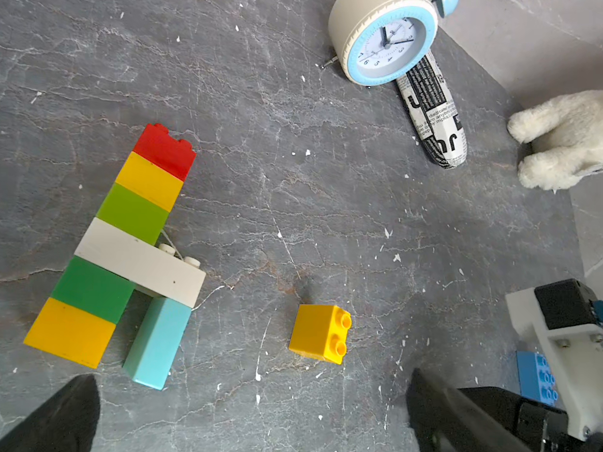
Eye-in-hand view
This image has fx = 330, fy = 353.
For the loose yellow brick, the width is 38 millimeters.
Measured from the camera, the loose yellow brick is 214 millimeters away.
